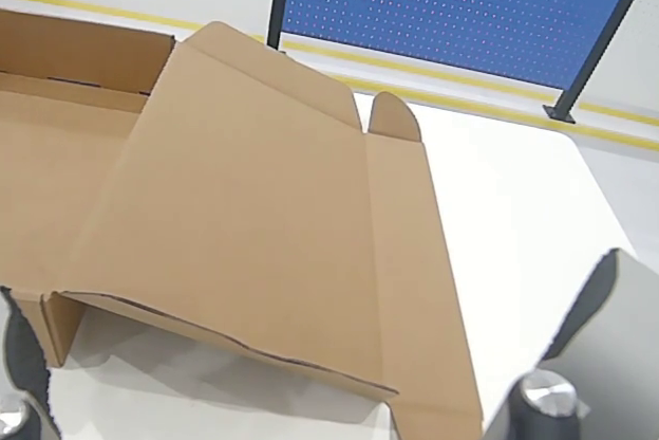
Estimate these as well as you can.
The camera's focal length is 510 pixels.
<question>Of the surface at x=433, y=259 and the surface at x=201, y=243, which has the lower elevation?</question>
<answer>surface at x=433, y=259</answer>
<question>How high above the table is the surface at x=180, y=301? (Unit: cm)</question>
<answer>5.7</answer>
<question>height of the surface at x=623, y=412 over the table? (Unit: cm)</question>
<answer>21.5</answer>
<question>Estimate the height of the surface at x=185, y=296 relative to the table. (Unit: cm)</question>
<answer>5.7</answer>
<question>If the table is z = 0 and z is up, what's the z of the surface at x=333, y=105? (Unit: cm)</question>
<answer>2.2</answer>
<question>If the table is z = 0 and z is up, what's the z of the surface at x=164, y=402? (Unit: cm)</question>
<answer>0.0</answer>
